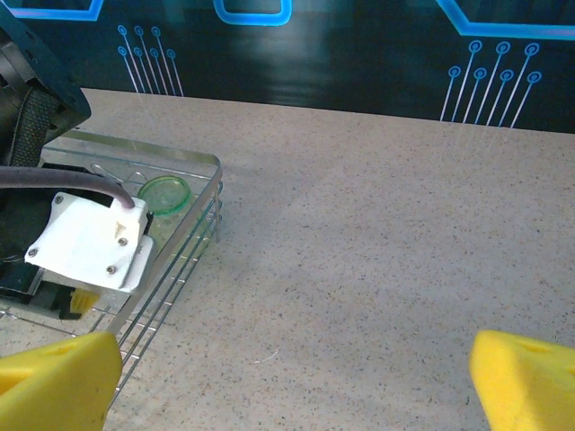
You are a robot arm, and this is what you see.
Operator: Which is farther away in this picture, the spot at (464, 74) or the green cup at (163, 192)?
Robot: The spot at (464, 74).
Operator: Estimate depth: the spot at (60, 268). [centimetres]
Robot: 22 cm.
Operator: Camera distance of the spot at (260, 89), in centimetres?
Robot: 66 cm.
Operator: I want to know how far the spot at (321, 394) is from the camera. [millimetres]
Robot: 324 mm.
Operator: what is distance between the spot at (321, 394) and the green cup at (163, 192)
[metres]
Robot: 0.25 m.
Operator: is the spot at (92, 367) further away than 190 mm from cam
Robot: No.
